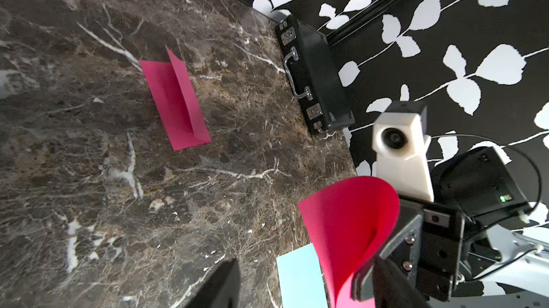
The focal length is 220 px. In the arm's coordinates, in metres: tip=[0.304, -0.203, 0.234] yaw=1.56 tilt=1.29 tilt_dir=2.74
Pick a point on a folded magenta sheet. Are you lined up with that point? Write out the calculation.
Folded magenta sheet: pixel (174, 104)
Spot straight below the gripper: (118, 294)
Offset right in the image ≈ -0.022 m (measured parallel to the ground, though from here the point appears right of the landing spot)
Offset up in the image ≈ 0.202 m
Image right, in the arm's axes = (cos(yaw), sin(yaw)) = (cos(1.56), sin(1.56)) = (0.011, 1.000)
Image up, in the arm's axes = (-sin(yaw), cos(yaw)) = (-1.000, 0.011)
Move = offset right * image right + offset up * image up = -0.022 * (0.011, 1.000) + 0.202 * (-1.000, 0.011) = (-0.202, -0.020) m
Goal = tip + move = (0.304, -0.203) + (-0.202, -0.020) = (0.102, -0.223) m
Distance to move = sqrt((-0.202)^2 + (-0.020)^2) = 0.203 m
Lined up (within 0.02 m)? 0.203 >= 0.02, so no
